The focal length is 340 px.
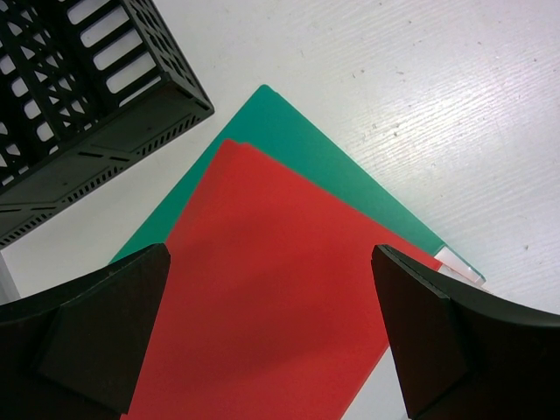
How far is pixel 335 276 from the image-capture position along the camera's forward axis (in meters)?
0.271

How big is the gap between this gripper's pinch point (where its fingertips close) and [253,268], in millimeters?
140

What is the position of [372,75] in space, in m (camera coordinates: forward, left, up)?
(0.278, -0.073, 0.114)

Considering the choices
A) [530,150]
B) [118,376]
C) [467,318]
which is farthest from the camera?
[530,150]

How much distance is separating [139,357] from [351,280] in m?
0.181

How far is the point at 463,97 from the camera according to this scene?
0.270 metres

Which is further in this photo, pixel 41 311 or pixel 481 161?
pixel 481 161

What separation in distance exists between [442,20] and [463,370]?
0.283m

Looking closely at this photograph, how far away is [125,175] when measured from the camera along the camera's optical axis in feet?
1.016

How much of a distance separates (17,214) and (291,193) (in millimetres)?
225

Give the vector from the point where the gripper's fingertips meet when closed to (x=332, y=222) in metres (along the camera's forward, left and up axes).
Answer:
(0.126, -0.046, 0.010)

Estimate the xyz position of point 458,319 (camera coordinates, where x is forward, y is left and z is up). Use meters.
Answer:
(0.078, -0.041, -0.024)

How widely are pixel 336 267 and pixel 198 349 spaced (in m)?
0.138

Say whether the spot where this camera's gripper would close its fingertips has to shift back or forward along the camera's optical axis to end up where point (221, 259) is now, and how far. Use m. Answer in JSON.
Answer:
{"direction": "forward", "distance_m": 0.141}

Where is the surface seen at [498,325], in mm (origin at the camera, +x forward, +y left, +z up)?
(63, -40, -21)

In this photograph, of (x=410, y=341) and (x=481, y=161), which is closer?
(x=410, y=341)

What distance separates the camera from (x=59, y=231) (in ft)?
1.053

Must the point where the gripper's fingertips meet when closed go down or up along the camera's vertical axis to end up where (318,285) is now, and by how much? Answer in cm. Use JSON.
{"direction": "down", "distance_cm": 4.0}

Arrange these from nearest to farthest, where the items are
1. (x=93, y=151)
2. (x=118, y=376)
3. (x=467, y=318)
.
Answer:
1. (x=467, y=318)
2. (x=118, y=376)
3. (x=93, y=151)

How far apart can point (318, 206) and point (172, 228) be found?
0.429ft

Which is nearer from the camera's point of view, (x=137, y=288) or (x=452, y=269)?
(x=137, y=288)

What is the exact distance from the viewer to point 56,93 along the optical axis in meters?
0.242

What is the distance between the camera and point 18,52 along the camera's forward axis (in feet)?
0.756

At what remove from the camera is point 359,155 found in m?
0.283

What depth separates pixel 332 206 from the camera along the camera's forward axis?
0.277 metres

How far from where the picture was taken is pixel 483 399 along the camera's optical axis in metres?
0.071

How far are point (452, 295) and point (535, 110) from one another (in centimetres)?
25.4
